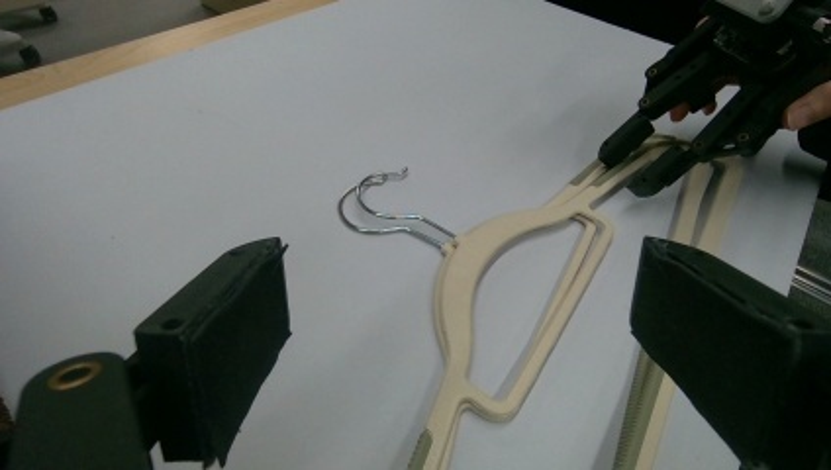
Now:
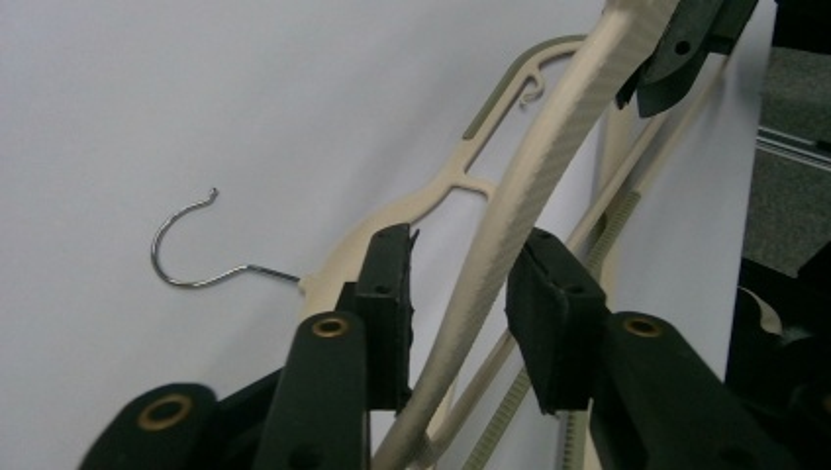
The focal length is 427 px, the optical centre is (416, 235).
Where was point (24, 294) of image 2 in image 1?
[251, 211]
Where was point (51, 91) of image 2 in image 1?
[278, 93]
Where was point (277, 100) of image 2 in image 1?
[435, 131]
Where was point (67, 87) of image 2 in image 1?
[288, 93]
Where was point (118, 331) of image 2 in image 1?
[311, 248]
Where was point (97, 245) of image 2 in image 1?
[301, 192]
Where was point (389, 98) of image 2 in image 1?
[517, 147]
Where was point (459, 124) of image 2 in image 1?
[569, 174]
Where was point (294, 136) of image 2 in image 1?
[446, 156]
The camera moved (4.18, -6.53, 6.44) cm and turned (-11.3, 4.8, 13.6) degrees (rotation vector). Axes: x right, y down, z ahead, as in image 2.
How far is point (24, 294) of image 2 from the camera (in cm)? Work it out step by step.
In image 1: (251, 211)
Lens distortion: small
With the camera's turn undone = (251, 211) rotated by (11.3, -4.8, -13.6) degrees = (193, 170)
Disparity in x = 193 − 24 = 169 px
Pixels from centre = 193 − 416 = -223 px
Depth = (focal length × move right − pixels from centre × move ahead) ÷ disparity = (427 × 4.18 − (-223) × 6.44) ÷ 169 = (1784.86 − (-1436.12)) ÷ 169 = 3220.98 ÷ 169 = 19.1 cm
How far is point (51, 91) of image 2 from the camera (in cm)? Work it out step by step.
In image 1: (278, 93)
Lens distortion: small
With the camera's turn undone = (278, 93) rotated by (11.3, -4.8, -13.6) degrees = (179, 32)
Disparity in x = 179 − 51 = 128 px
Pixels from centre = 179 − 416 = -237 px
Depth = (focal length × move right − pixels from centre × move ahead) ÷ disparity = (427 × 4.18 − (-237) × 6.44) ÷ 128 = (1784.86 − (-1526.28)) ÷ 128 = 3311.14 ÷ 128 = 25.9 cm
